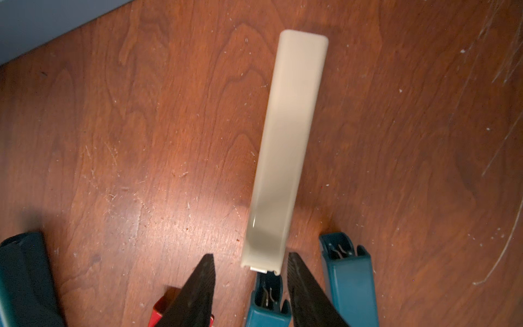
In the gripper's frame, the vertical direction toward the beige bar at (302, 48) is up.
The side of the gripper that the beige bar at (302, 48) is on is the right.
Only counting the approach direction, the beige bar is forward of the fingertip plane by 5.2 cm.
